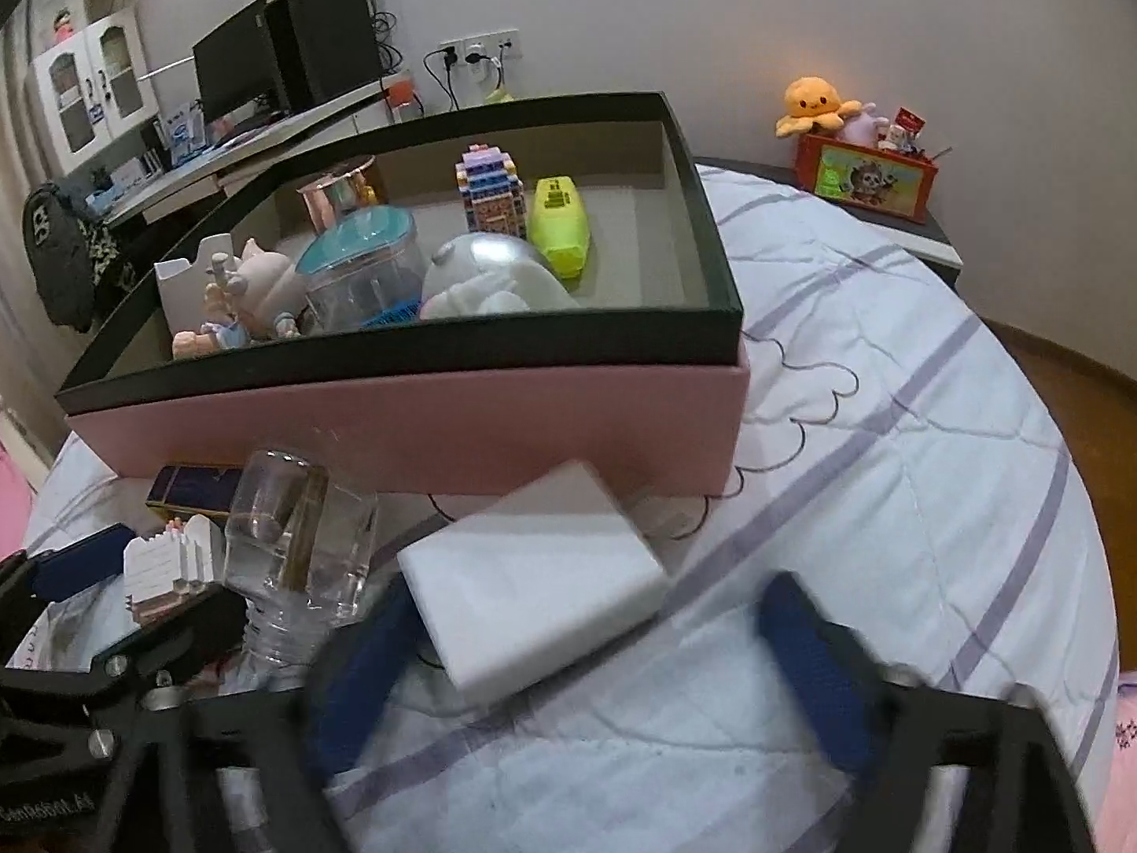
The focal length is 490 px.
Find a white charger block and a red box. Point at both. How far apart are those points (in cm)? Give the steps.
White charger block: at (549, 573), depth ≈ 9.9 cm
Red box: at (859, 175), depth ≈ 84.2 cm
Offset across the image ≈ 89.1 cm
Depth offset = 84.2 - 9.9 = 74.3 cm
Distance = √(offset across the image² + depth offset²) = √(89.1² + 74.3²) = 116.0 cm
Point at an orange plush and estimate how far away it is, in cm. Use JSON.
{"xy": [811, 101], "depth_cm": 77.8}
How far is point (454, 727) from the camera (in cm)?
9.6
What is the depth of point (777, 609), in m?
0.097
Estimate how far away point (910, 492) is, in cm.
12.0
